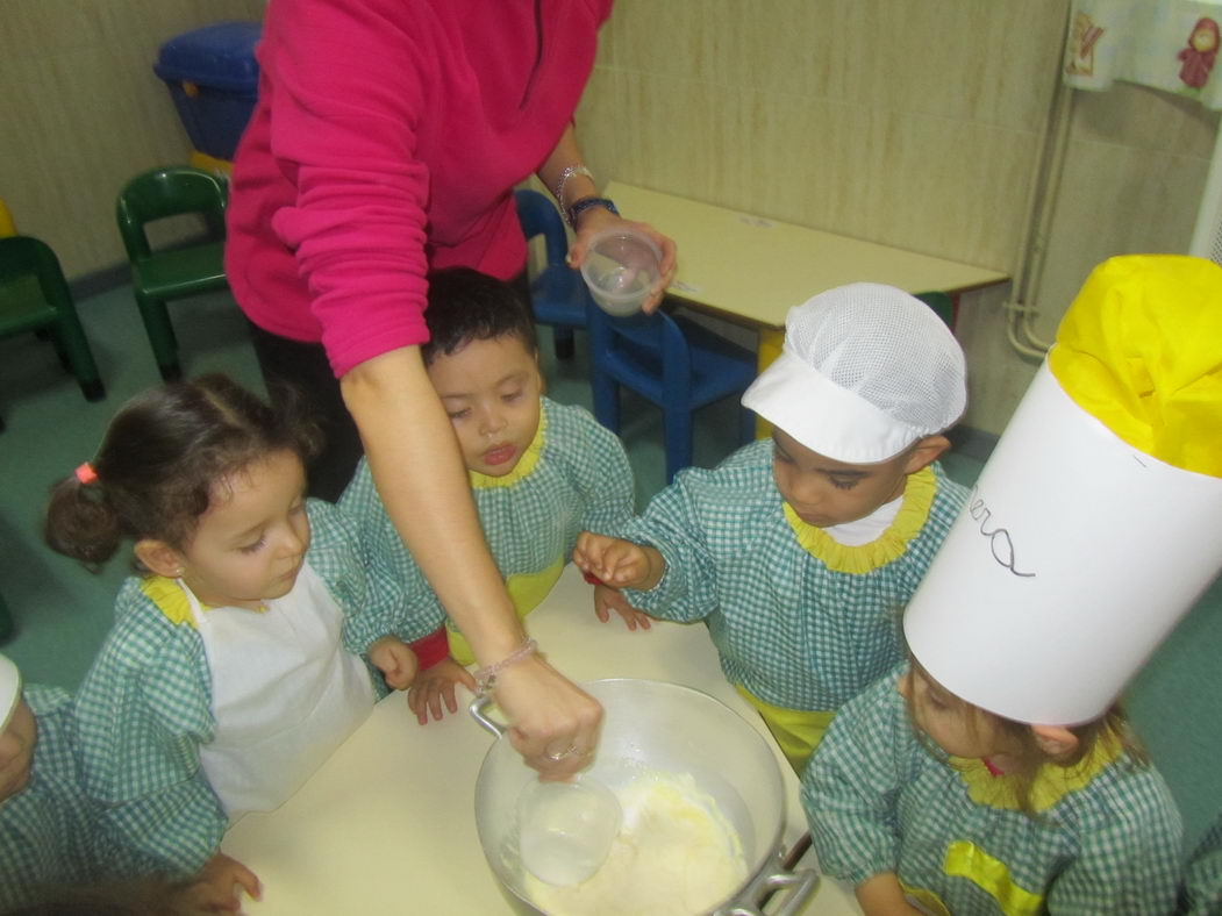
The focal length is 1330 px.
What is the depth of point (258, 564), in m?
1.30
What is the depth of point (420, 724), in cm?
134.8
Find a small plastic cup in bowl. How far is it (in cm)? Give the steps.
Location: (567, 829)
Endpoints: (535, 875), (598, 780)
Apparent size = sqrt((598 - 535)^2 + (875 - 780)^2) = 114 px
True size ≈ 10.2 cm
Depth = focal length * true size / apparent size = 1330 * 10.2 / 114 = 119.0 cm
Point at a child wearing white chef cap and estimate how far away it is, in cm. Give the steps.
Location: (809, 510)
Endpoints: (728, 675), (912, 298)
Apparent size = sqrt((912 - 728)^2 + (675 - 298)^2) = 420 px
True size ≈ 43.8 cm
Depth = focal length * true size / apparent size = 1330 * 43.8 / 420 = 138.7 cm
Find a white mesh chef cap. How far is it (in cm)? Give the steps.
Location: (863, 374)
Endpoints: (743, 395), (963, 359)
Apparent size = sqrt((963 - 743)^2 + (395 - 359)^2) = 223 px
True size ≈ 21.3 cm
Depth = focal length * true size / apparent size = 1330 * 21.3 / 223 = 127.0 cm
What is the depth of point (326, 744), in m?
1.36
